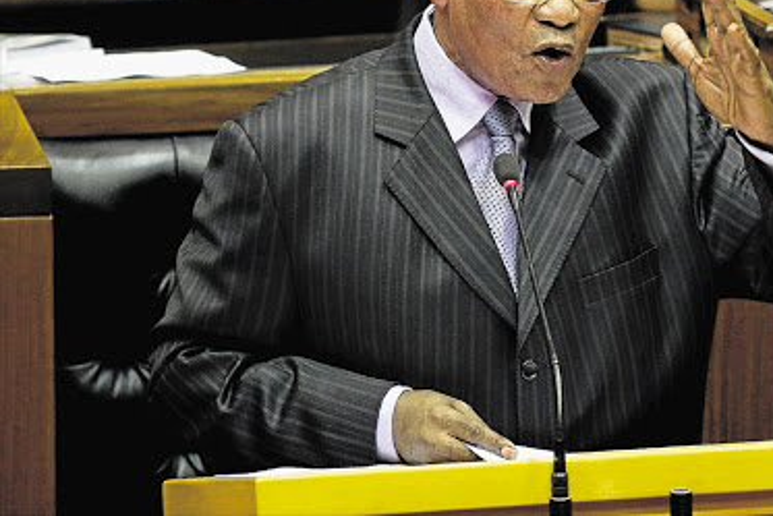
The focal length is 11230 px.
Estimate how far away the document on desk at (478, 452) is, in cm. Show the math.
Edge pixels: (229, 475), (552, 456)
True span ≈ 28.4 cm
Span in pixels = √((552 − 229)² + (475 − 456)²) = 324 px
Distance = focal length × true span / span in pixels = 11230 × 28.4 / 324 = 984.4 cm
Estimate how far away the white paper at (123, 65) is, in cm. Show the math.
Edge pixels: (2, 78), (242, 67)
True span ≈ 22.5 cm
Span in pixels = √((242 − 2)² + (78 − 67)²) = 240 px
Distance = focal length × true span / span in pixels = 11230 × 22.5 / 240 = 1052.8 cm
